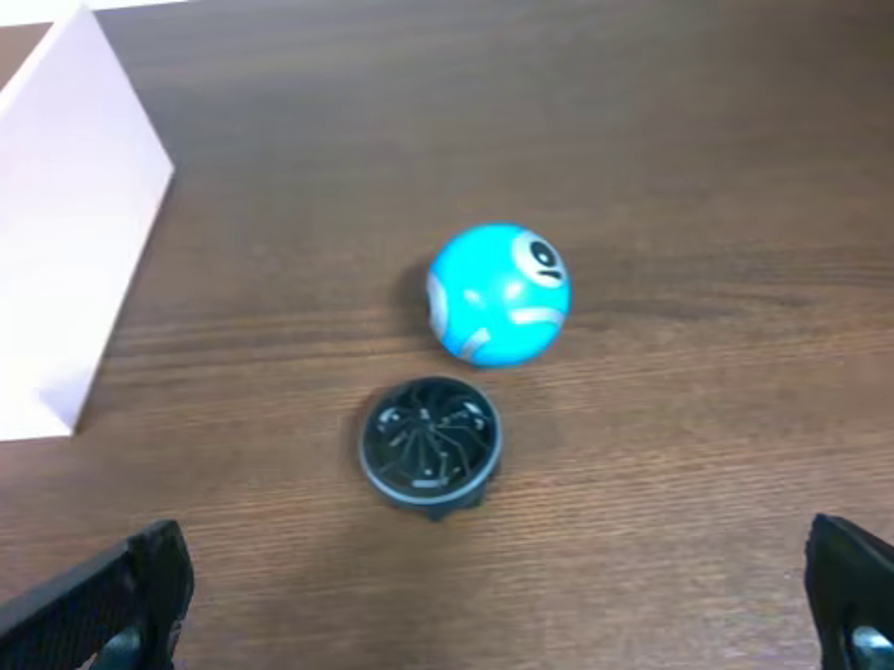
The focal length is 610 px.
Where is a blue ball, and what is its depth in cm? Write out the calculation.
Pixel: (500, 294)
Opposite edges: (500, 222), (500, 365)
Span in the image = 365 − 222 = 143 px
Real span ≈ 5.8 cm
Depth = focal length × real span ÷ span in the image = 610 × 5.8 ÷ 143 = 24.7 cm
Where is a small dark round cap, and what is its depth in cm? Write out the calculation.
Pixel: (431, 449)
Opposite edges: (400, 506), (462, 382)
Span in the image = √((462 − 400)² + (506 − 382)²) = 139 px
Real span ≈ 5.2 cm
Depth = focal length × real span ÷ span in the image = 610 × 5.2 ÷ 139 = 22.8 cm
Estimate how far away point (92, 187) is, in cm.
28.9
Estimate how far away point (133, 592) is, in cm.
8.2
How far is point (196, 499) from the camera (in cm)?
23.9
